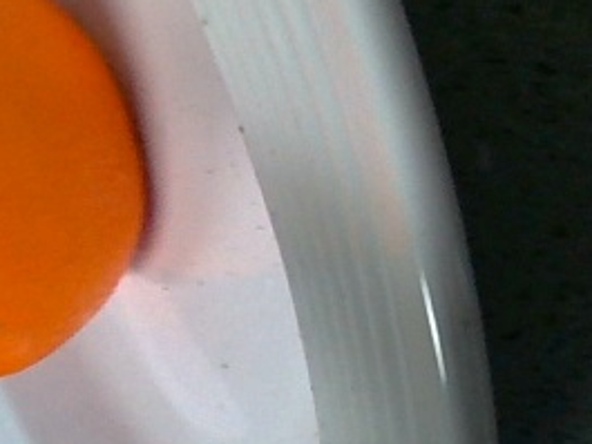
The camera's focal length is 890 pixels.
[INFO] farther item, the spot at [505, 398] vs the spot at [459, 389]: The spot at [505, 398]
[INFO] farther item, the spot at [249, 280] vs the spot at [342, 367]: The spot at [249, 280]
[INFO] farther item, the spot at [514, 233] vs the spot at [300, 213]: The spot at [514, 233]
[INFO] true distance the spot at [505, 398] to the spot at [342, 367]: 3 inches
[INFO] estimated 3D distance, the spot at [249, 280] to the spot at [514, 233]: 2 inches
